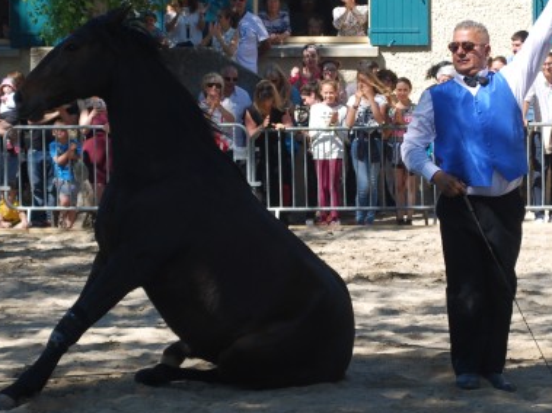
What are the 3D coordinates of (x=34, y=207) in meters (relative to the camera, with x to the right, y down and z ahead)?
(-2.37, 0.01, 16.57)

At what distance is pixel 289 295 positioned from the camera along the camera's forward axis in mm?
8159

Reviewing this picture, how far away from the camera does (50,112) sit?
339 inches

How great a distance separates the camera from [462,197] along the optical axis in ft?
27.2

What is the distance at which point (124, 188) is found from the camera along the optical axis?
8.23 m

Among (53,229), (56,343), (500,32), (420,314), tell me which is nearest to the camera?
(56,343)

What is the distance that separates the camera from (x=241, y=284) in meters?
8.07

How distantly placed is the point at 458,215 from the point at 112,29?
195cm

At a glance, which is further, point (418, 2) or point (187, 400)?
point (418, 2)

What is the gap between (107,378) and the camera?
8619 mm

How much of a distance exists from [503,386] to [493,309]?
399 mm

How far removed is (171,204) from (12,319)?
3177 mm

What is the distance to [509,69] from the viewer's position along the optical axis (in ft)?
27.3

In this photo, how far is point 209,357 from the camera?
8228mm

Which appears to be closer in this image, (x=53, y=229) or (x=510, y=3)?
(x=53, y=229)

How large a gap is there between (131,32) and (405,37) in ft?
42.6

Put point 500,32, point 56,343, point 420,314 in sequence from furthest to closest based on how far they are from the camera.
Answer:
1. point 500,32
2. point 420,314
3. point 56,343

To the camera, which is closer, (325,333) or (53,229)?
(325,333)

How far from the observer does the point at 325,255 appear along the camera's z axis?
14154 millimetres

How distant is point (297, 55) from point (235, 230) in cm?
1293

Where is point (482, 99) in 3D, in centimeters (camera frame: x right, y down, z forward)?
(100, -52, 822)

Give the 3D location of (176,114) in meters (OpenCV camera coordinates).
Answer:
(-0.49, -0.46, 8.37)

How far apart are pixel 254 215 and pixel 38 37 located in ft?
45.1
